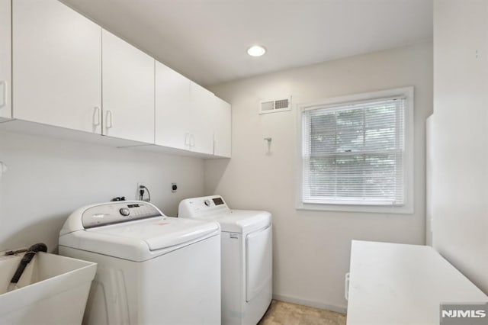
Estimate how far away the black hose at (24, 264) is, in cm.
131.5
